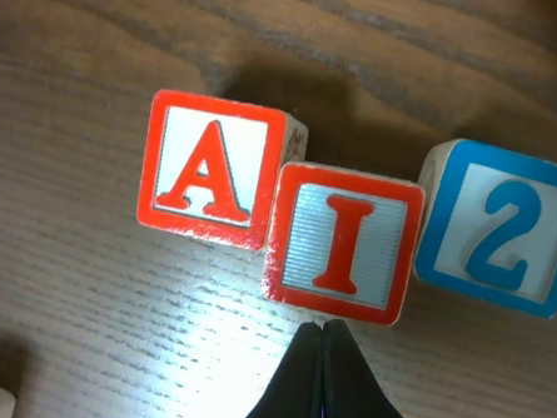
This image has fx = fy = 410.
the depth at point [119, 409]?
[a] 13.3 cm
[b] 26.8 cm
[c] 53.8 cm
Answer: a
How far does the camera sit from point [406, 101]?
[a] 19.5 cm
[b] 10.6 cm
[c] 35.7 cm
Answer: b
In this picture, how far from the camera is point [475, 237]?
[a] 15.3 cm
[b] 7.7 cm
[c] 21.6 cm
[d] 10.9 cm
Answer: b
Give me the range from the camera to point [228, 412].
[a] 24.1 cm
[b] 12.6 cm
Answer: b
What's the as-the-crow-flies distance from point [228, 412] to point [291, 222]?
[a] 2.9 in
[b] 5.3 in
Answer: a
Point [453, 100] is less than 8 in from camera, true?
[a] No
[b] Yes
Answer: b
